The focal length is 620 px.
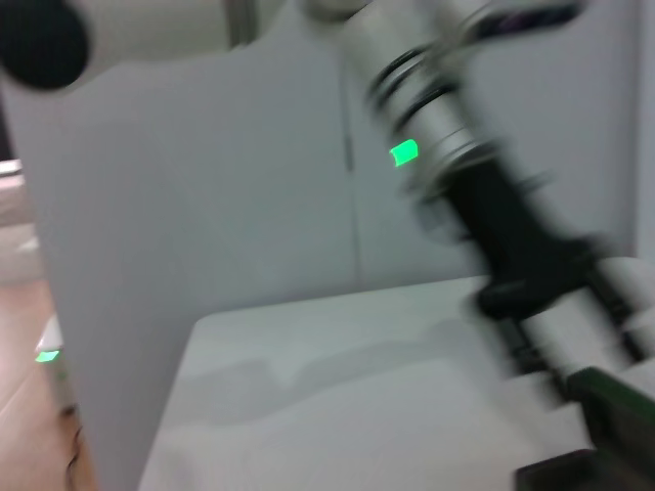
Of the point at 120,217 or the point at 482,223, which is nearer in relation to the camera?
the point at 482,223

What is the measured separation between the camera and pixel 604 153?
2.603 ft

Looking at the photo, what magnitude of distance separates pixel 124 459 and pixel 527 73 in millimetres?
735

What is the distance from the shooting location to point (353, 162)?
775 mm

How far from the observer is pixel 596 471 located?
15.63 inches

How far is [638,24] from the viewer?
28.37 inches

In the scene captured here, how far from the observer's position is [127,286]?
2.621 feet

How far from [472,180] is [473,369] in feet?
0.729

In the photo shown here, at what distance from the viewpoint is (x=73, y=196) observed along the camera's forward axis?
29.76 inches

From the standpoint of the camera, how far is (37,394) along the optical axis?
222.4cm

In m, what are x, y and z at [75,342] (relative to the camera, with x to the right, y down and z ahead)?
(-0.337, 0.123, 0.813)

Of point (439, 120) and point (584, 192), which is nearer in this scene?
point (439, 120)

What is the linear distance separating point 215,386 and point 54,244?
31.3 cm

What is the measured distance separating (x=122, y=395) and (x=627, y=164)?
729 millimetres

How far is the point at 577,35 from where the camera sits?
729 mm

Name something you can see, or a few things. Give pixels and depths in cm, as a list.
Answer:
- case (615, 399): 37.5 cm

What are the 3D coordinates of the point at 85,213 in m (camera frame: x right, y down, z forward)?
(-0.304, -0.042, 0.764)

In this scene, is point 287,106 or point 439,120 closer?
point 439,120
